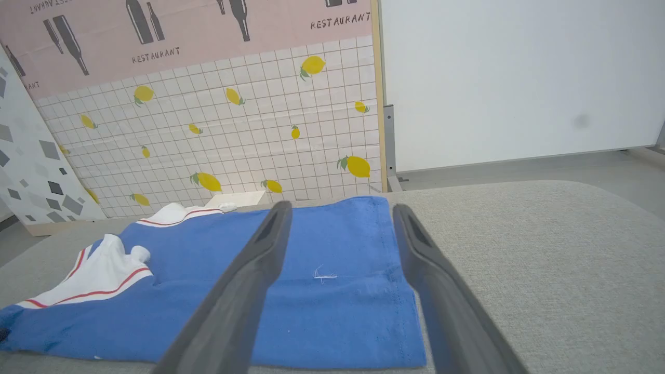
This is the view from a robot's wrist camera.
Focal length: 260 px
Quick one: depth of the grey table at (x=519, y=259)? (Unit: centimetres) 25.9
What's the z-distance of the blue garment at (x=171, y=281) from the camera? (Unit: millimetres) 293
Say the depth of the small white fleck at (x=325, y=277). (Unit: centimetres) 26.8
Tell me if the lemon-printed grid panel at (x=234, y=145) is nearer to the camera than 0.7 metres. no
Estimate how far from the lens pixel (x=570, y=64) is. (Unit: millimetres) 795
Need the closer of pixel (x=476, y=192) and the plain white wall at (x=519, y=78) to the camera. pixel (x=476, y=192)
